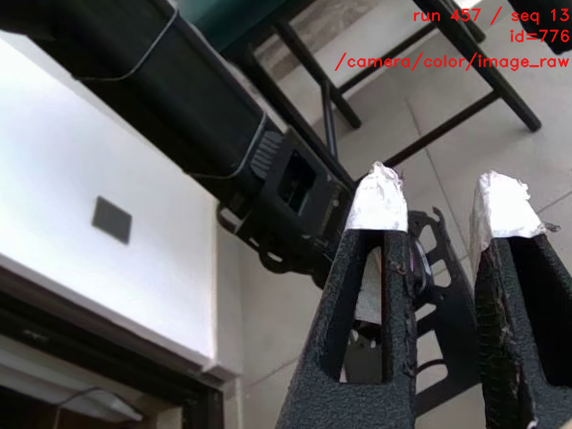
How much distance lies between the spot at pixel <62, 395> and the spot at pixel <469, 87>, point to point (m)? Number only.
1.14
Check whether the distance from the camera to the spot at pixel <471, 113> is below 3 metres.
Yes.
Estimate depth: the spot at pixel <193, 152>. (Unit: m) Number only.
0.42
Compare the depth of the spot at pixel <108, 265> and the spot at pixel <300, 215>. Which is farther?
spot at pixel <108, 265>
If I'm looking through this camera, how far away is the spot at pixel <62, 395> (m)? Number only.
1.44
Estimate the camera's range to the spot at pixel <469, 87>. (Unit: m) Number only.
1.43
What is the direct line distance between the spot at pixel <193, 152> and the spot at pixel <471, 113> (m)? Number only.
0.95
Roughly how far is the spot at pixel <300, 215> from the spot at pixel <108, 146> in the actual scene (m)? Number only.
1.18
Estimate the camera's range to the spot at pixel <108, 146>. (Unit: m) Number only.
1.57
